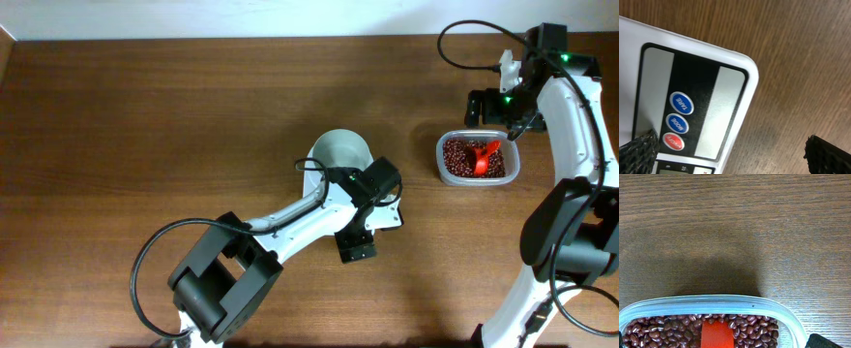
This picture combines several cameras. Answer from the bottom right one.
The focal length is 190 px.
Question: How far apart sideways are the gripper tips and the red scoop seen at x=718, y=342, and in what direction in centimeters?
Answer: right: 0.1 cm

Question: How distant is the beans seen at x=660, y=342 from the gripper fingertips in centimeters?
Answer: 8.8 cm

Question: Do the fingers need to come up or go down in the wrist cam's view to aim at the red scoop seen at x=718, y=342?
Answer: down

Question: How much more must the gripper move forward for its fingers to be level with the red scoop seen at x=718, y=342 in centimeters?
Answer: 5.0 cm

